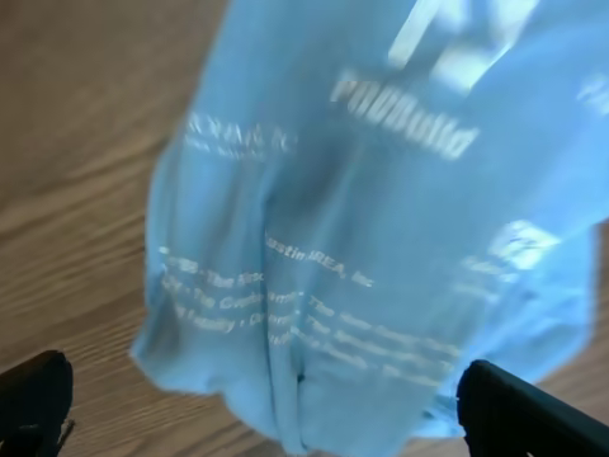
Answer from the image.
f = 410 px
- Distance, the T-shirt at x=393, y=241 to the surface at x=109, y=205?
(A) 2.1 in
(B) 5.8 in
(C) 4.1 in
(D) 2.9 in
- B
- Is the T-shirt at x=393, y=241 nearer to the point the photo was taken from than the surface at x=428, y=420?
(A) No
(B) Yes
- B
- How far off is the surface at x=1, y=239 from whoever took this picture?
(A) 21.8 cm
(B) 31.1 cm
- A
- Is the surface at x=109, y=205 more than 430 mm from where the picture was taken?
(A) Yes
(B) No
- B
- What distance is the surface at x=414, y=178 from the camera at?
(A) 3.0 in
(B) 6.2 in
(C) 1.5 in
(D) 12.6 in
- B
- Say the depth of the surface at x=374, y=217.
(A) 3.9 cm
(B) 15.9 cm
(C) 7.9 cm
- B
